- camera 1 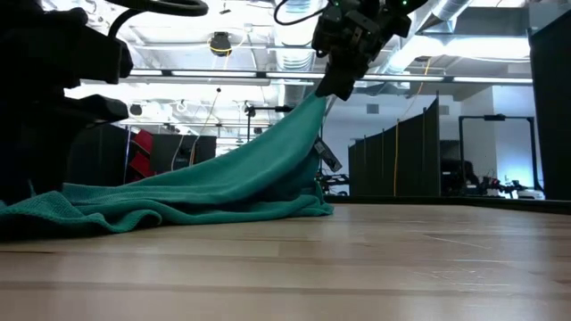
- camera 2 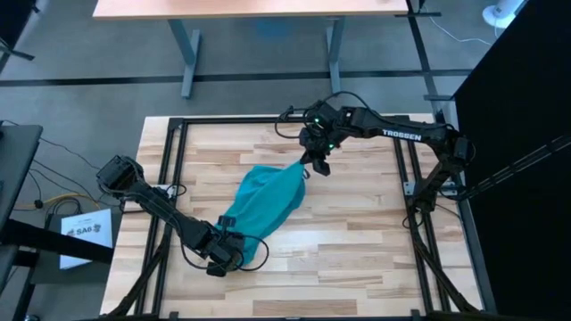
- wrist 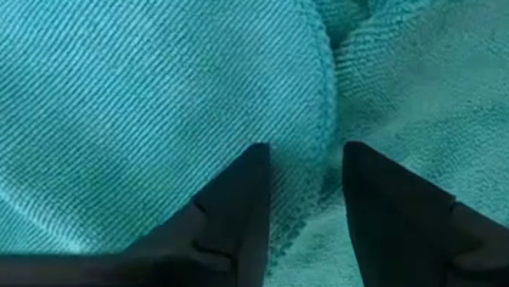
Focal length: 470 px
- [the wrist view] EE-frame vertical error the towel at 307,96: up 1.9 centimeters
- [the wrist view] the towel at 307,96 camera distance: 10.1 centimeters
